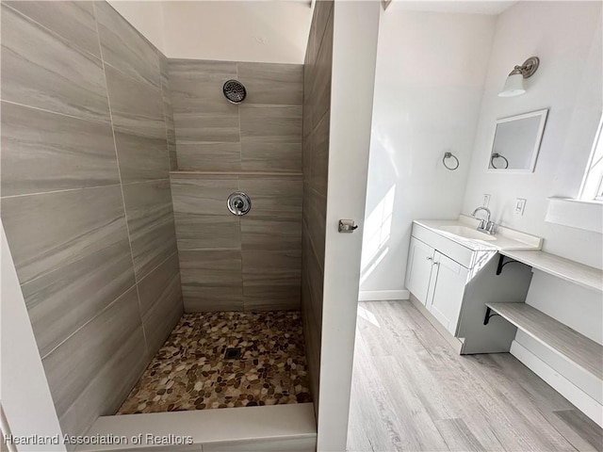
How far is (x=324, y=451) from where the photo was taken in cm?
115

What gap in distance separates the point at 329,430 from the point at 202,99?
2.25 m

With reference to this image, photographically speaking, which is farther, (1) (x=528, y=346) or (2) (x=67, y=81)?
(1) (x=528, y=346)

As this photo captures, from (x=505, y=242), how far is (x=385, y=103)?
1561 mm

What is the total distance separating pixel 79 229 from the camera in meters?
1.02

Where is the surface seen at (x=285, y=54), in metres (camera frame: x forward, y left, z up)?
(1.92, 0.12, 1.37)

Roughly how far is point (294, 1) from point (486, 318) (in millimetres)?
2888

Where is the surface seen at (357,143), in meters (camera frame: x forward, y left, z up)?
(0.85, -0.20, 0.29)

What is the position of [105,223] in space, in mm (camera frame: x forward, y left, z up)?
(1162, 946, 11)

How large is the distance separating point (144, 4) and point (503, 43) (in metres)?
2.79

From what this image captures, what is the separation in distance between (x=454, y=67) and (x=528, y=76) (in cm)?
58

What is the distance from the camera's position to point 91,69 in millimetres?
1080

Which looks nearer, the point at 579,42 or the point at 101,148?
the point at 101,148

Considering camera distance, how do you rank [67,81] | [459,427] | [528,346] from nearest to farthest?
[67,81]
[459,427]
[528,346]

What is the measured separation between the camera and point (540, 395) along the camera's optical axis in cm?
159

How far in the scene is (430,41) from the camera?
2.15m

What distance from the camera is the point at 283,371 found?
1509 mm

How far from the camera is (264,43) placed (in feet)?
6.23

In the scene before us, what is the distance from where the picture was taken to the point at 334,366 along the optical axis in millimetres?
1029

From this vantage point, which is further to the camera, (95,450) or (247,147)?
(247,147)

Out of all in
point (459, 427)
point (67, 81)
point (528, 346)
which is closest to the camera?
point (67, 81)

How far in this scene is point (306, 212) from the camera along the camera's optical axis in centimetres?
165

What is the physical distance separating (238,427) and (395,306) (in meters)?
1.95
